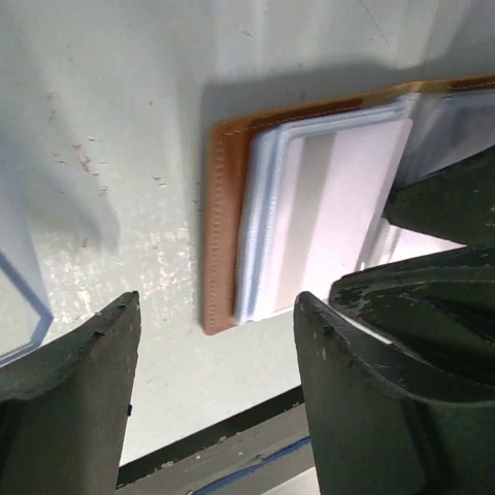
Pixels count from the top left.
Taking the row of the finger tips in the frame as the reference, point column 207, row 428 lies below it.
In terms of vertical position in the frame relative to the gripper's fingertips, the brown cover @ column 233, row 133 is further up.
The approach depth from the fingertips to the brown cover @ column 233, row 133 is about 39 mm.
